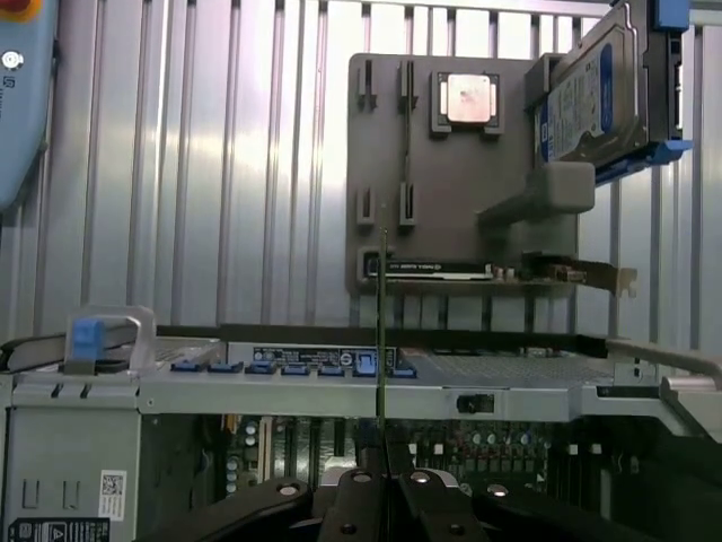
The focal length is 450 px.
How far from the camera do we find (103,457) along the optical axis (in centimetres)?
22.6

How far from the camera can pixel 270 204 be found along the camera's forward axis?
39.7 centimetres

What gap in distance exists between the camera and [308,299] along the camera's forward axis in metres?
0.395

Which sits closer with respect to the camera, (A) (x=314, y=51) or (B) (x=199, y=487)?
(B) (x=199, y=487)

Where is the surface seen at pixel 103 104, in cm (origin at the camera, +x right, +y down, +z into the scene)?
(-23.0, -15.4, 39.3)

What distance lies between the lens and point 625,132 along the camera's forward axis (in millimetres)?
272

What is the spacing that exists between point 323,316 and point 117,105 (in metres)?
0.264

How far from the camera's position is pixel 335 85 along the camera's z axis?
15.85 inches

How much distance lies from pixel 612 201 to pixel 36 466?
47.4 centimetres

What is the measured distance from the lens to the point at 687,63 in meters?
0.422

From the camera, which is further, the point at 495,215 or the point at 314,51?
the point at 314,51

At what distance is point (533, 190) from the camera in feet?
0.933

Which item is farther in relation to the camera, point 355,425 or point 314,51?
point 314,51

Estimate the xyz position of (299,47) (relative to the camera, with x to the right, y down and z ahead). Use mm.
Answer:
(-55, -209, 404)

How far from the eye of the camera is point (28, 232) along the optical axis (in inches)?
15.12

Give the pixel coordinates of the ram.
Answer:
(384, 339)

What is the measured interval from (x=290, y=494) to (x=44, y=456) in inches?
7.77

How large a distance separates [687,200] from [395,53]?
0.309m
